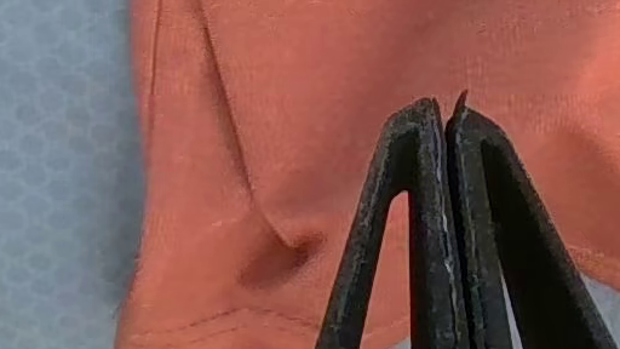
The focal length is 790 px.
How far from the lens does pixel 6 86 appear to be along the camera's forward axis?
0.223 metres

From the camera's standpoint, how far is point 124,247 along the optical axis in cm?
24.1

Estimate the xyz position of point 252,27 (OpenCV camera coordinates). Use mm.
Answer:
(-15, -39, 213)

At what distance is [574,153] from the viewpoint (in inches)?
8.58

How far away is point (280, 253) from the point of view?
23.1 cm

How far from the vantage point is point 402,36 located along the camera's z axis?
217mm

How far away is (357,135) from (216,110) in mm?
39

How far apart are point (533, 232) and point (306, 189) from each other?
0.120 metres

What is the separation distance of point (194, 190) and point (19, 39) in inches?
2.43

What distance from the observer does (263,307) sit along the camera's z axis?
0.232 meters

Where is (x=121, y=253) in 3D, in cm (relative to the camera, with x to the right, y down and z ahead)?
(-5.5, 2.3, 24.2)

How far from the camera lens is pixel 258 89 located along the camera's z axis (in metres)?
0.215

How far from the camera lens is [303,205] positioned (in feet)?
0.724

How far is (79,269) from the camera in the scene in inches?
9.59

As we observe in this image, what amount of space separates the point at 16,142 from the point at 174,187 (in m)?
0.050

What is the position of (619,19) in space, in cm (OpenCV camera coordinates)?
(8.0, -4.0, 19.9)

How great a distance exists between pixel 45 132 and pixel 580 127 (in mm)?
148
